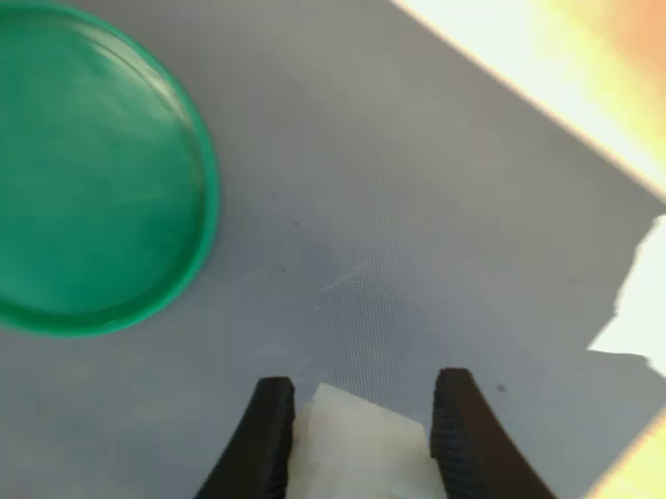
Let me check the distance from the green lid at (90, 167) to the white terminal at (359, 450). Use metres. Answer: 0.108 m
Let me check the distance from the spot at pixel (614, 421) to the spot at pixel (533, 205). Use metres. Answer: 0.076 m
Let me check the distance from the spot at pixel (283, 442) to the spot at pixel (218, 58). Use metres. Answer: 0.106 m
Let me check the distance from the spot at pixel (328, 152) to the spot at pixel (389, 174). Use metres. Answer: 0.018 m
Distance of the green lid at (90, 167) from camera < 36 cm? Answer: yes
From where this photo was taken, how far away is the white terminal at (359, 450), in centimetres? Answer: 10.5 cm
